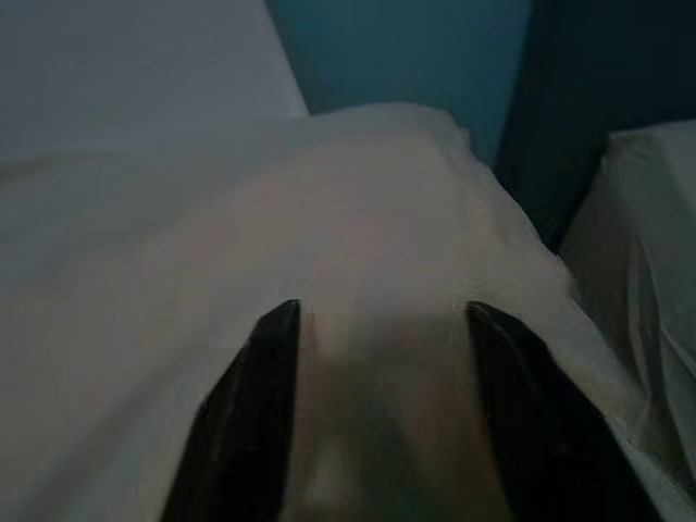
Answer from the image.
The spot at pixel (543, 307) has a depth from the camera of 13.0 cm.
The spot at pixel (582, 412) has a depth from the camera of 7.4 cm.
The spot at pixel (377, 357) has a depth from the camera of 12.4 cm.
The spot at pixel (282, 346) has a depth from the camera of 8.7 cm.
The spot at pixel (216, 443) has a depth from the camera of 7.0 cm.
